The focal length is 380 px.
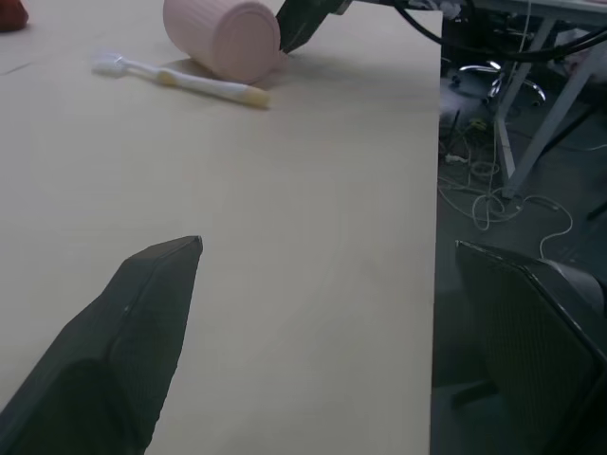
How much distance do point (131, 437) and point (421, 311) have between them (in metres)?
0.17

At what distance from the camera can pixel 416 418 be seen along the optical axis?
0.16 metres

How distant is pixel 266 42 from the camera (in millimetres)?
353

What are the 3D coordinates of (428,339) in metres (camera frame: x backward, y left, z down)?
(-0.193, -0.065, 0.057)

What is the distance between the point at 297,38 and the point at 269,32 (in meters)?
0.04

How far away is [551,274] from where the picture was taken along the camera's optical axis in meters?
0.07

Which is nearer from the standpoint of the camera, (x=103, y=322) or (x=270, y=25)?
(x=103, y=322)

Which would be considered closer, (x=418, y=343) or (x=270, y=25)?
(x=418, y=343)

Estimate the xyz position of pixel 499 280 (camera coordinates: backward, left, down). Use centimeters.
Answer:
(-7.9, -4.2, 1.1)

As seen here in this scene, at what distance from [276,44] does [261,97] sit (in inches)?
2.48

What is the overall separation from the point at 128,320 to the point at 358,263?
0.17m

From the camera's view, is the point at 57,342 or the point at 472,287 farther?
the point at 472,287

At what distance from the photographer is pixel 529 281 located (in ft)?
0.23

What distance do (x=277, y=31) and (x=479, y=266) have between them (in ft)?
1.11

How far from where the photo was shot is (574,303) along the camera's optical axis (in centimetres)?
6.5

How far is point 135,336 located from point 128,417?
1.3cm

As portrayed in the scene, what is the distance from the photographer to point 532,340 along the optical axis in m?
0.07

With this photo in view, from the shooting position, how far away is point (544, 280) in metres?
0.07

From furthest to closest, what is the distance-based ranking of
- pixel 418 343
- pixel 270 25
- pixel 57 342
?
pixel 270 25 > pixel 418 343 > pixel 57 342

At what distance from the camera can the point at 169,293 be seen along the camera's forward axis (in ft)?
0.25

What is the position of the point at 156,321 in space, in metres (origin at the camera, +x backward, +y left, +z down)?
(-0.069, 0.027, 0.017)

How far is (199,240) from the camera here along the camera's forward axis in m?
0.10

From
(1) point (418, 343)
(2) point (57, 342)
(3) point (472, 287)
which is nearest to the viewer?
(2) point (57, 342)
